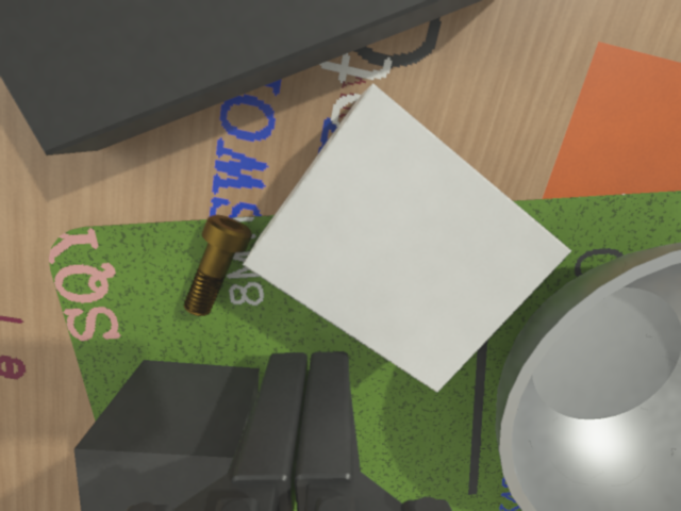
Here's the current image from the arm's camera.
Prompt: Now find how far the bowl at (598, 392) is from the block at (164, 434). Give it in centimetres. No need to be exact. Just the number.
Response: 13

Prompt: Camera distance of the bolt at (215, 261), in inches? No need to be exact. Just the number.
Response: 4

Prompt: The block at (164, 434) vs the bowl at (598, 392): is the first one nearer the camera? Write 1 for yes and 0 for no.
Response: 1

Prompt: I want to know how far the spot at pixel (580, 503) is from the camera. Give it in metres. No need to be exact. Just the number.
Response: 0.12

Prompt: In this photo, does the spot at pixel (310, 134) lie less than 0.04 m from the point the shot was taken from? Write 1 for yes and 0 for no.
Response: 0

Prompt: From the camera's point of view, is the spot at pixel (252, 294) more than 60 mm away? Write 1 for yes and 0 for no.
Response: 1

